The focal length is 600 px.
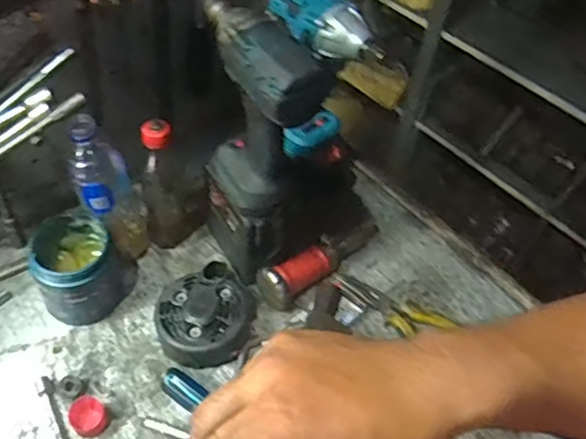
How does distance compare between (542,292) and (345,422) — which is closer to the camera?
(345,422)

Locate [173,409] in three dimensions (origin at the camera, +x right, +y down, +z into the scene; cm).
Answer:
(-13.0, 20.1, 64.0)

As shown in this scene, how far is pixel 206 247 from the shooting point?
77.8 cm

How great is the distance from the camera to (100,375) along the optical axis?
653 millimetres

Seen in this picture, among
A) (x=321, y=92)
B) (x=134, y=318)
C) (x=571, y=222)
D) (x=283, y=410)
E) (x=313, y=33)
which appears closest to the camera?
(x=283, y=410)

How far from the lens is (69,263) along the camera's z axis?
0.702 metres

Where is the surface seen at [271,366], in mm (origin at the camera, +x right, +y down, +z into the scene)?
(-13, 78, 325)

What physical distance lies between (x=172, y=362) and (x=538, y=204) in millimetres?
1214

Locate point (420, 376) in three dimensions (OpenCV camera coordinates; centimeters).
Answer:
(6.4, 8.1, 32.7)

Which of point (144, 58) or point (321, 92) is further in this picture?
point (144, 58)

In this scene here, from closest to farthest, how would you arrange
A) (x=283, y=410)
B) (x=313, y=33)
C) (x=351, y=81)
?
(x=283, y=410) → (x=313, y=33) → (x=351, y=81)

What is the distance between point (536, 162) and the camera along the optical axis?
158.5 cm

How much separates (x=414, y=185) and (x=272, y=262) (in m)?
1.271

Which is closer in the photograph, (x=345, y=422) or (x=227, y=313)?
(x=345, y=422)

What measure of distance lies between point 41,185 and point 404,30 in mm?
1301

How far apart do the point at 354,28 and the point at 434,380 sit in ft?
1.319

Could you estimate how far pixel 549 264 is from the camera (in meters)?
1.843

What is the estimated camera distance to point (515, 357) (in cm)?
34.5

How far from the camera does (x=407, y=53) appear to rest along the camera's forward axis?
179.7cm

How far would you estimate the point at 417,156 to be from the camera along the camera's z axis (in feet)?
6.061

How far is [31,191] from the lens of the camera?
720 millimetres

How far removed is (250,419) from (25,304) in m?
0.495

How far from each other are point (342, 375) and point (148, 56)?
1.628ft
